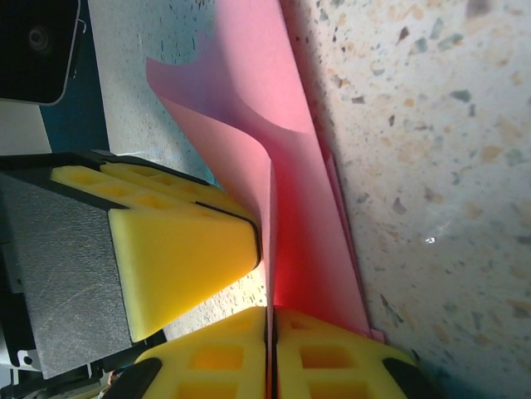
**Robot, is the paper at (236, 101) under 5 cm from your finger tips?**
no

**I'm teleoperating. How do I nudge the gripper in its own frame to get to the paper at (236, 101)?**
left: 1.1 cm, up: 5.5 cm, forward: 3.9 cm

